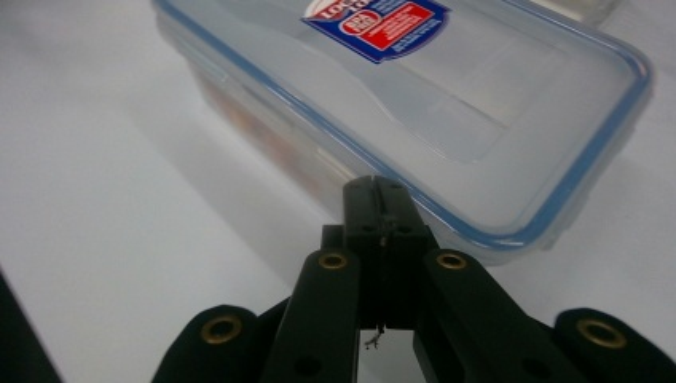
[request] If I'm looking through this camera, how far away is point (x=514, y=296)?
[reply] approx. 6 in
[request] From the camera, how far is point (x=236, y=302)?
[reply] approx. 6 in
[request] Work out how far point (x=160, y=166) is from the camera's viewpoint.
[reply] approx. 7 in
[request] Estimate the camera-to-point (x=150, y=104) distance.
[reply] approx. 8 in
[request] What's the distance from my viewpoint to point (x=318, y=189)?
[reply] approx. 7 in
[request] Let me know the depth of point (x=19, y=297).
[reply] approx. 6 in
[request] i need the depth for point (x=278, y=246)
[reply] approx. 7 in
